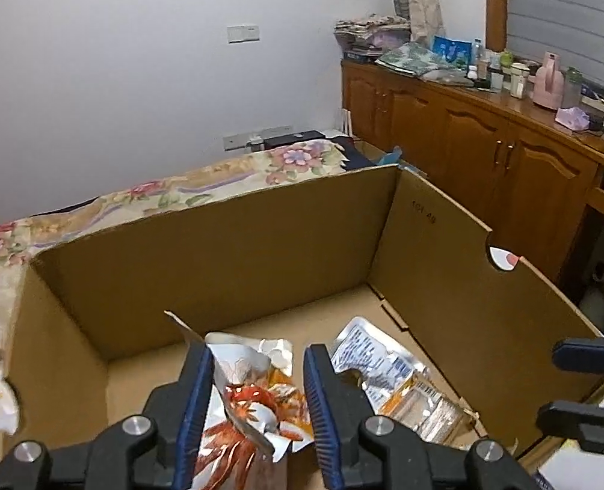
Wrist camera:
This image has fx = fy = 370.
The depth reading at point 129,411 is 0.24m.
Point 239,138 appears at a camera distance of 1.99m.
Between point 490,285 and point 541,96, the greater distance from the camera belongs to point 541,96.
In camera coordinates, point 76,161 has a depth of 1.59m.
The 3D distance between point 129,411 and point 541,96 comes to 1.66m.
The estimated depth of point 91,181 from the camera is 1.68m.
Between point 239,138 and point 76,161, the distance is 0.90m.
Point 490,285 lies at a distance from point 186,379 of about 0.21m.
